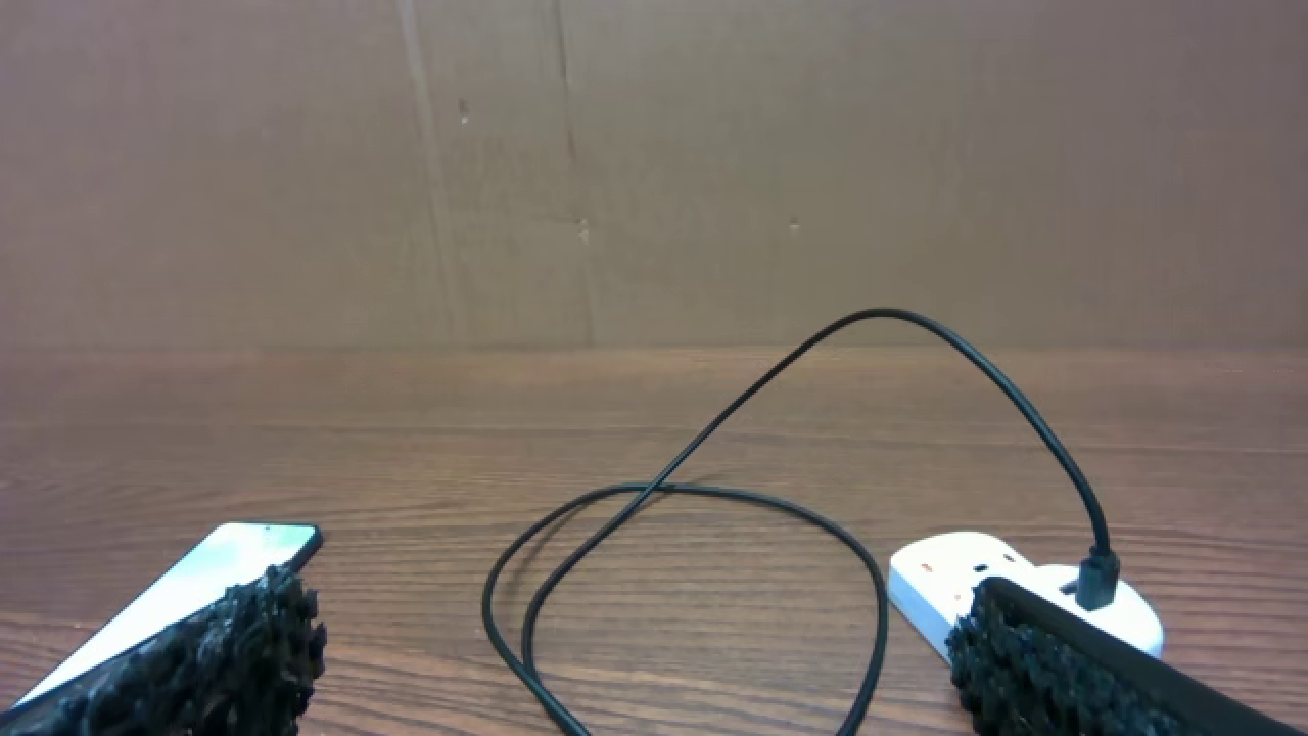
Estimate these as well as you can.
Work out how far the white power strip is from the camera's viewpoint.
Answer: Around 31.2 centimetres.
